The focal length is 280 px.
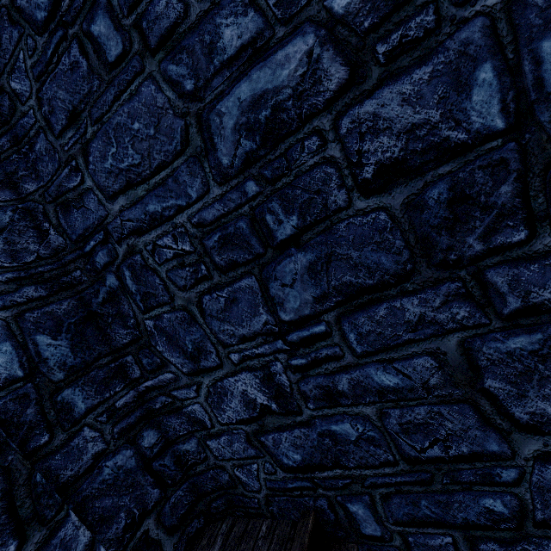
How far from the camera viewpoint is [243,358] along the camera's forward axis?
2.68 metres

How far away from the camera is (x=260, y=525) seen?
292 cm

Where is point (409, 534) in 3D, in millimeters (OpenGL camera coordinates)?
(1241, -2399, -2555)

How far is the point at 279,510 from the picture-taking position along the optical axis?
10.3 ft

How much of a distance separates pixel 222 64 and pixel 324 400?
2.80 m

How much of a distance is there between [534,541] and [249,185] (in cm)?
354

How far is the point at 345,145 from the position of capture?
182cm

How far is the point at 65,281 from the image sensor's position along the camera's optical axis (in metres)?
3.09

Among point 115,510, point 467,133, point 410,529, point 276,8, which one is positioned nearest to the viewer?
point 467,133

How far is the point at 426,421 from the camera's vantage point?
217cm

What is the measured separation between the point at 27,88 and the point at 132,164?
140cm

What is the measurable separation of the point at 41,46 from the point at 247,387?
369 cm

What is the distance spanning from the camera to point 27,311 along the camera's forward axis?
2.80m

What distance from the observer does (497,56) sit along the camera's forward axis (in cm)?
144

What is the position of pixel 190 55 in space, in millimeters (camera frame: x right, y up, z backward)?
(-622, 1614, -2021)

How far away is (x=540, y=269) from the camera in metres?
1.63

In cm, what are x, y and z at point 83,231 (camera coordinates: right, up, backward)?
(-208, 48, -298)

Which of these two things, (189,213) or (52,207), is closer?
(189,213)

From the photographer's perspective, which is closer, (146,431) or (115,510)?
(115,510)

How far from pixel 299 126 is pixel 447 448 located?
2.69 meters

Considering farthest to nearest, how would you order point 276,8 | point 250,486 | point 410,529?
point 250,486
point 410,529
point 276,8

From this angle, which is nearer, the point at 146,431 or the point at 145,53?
the point at 145,53

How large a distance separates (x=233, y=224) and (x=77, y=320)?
87.6 inches
